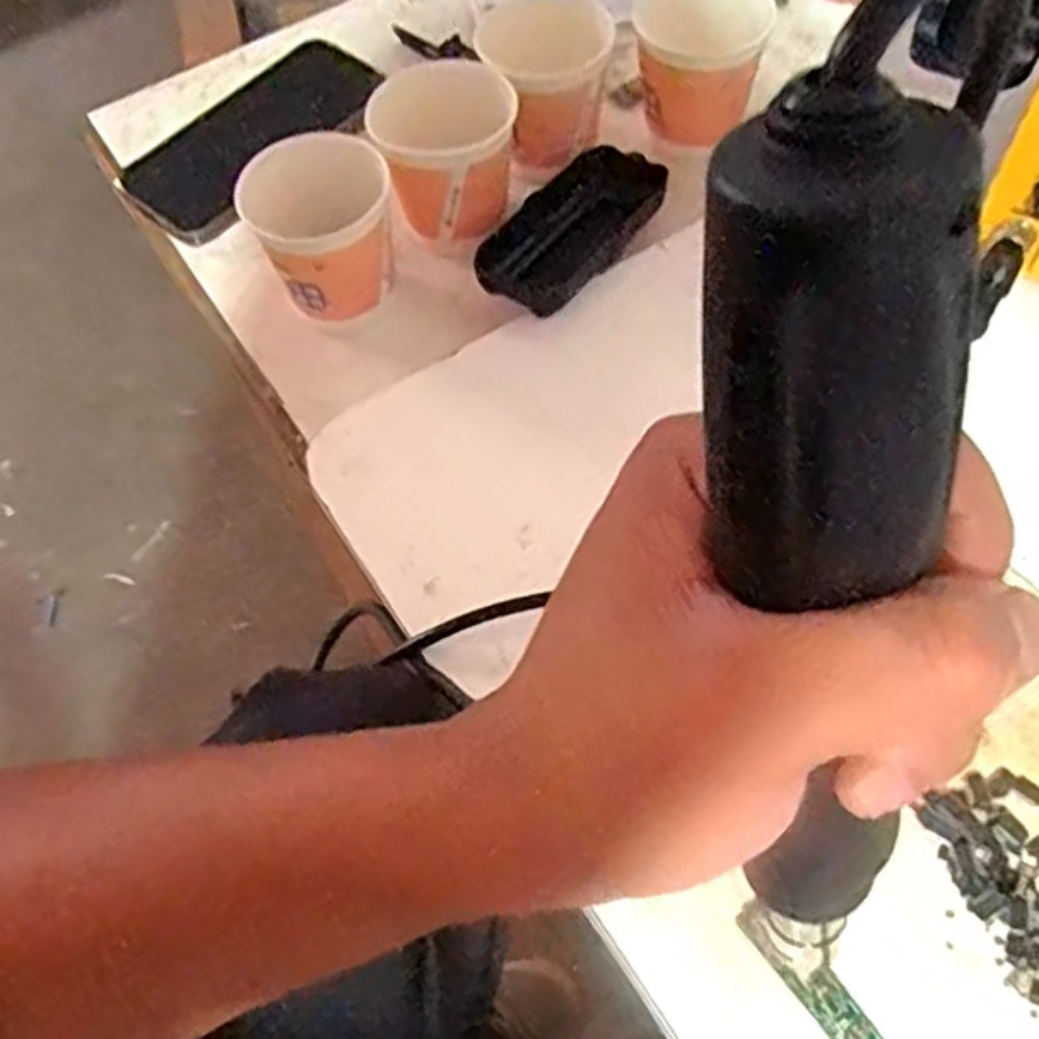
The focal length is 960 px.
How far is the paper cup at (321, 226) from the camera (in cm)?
46.8
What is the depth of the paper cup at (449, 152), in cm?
47.8
